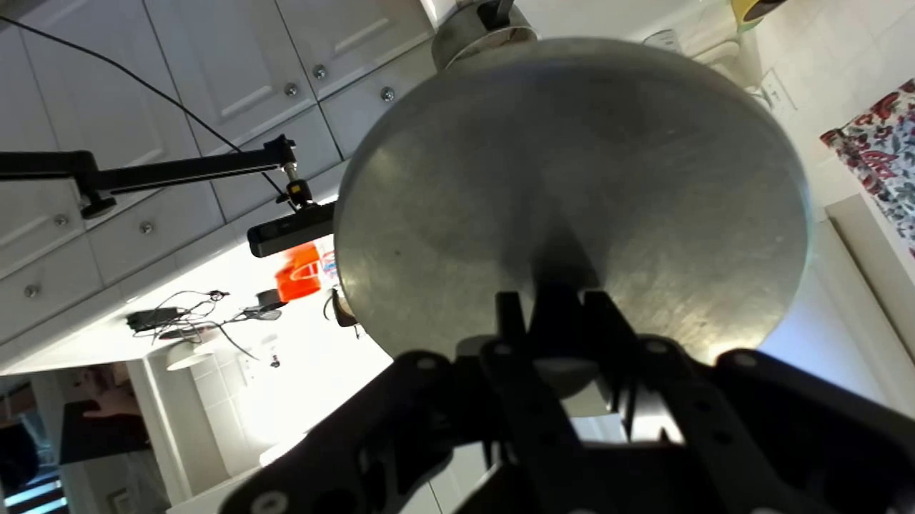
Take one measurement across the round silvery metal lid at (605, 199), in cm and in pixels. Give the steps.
True size ~ 13.2 cm
Edge pixels: (340, 194), (807, 204)
Apparent size = sqrt((807 - 340)**2 + (204 - 194)**2) = 467 px
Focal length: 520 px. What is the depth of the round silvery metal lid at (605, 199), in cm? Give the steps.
Distance = focal length * true size / apparent size = 520 * 13.2 / 467 = 14.7 cm
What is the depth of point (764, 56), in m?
1.320
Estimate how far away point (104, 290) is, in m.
1.198
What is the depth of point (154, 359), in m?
1.777
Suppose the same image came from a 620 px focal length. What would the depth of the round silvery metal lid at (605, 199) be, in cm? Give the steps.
Distance = focal length * true size / apparent size = 620 * 13.2 / 467 = 17.5 cm
